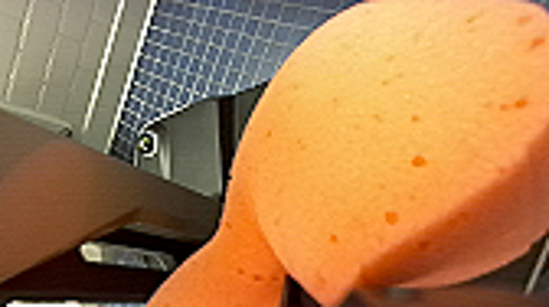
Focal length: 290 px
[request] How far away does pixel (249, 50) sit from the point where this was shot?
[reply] 812 mm
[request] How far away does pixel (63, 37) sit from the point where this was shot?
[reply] 821 mm
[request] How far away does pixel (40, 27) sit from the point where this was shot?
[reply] 773 mm
